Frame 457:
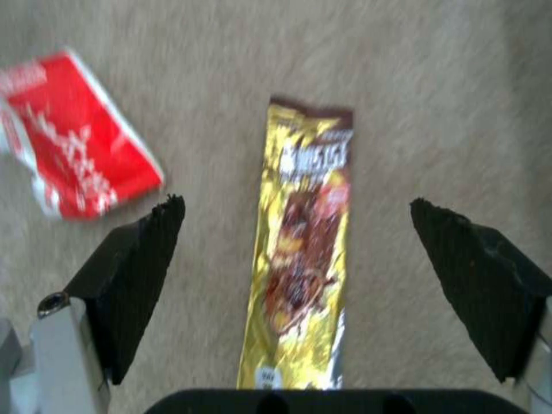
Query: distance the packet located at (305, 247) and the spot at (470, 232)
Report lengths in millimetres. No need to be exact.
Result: approx. 140 millimeters
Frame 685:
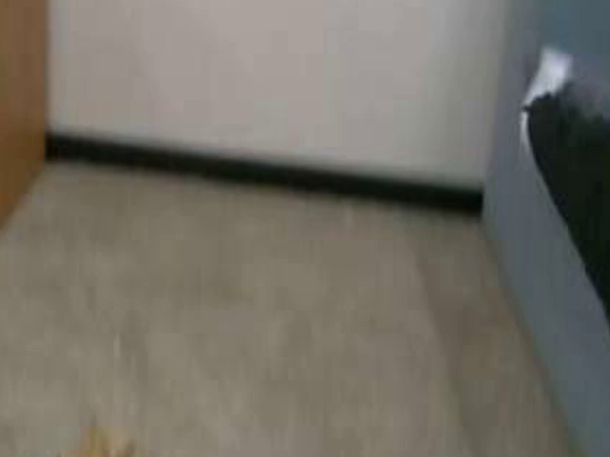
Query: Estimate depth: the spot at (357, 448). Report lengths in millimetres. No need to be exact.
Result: approx. 848 millimeters
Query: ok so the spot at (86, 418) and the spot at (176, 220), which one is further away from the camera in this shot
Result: the spot at (176, 220)
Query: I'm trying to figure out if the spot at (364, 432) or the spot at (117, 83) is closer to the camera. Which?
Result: the spot at (364, 432)
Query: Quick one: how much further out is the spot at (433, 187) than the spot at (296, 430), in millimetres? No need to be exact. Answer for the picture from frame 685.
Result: approx. 521 millimeters
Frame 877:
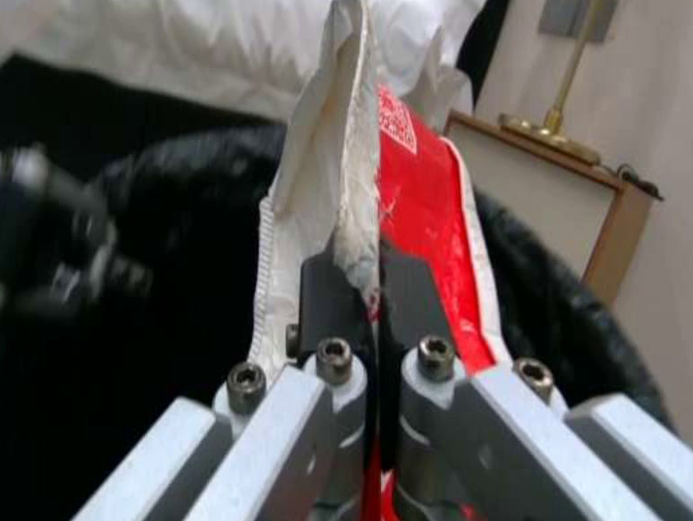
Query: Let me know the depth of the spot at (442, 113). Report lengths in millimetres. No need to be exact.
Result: approx. 1148 millimeters
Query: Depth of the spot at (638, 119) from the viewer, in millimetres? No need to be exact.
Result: approx. 1122 millimeters
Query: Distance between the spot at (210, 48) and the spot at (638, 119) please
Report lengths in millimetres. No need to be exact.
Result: approx. 1051 millimeters
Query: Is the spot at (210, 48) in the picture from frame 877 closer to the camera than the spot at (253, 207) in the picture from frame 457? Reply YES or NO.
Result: NO
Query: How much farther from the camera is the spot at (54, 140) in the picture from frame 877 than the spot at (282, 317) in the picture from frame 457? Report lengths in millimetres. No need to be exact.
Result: 344 millimeters
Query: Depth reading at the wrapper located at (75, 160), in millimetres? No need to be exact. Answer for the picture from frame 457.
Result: approx. 230 millimeters
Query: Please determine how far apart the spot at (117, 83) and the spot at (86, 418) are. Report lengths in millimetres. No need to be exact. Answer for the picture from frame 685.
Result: approx. 633 millimeters
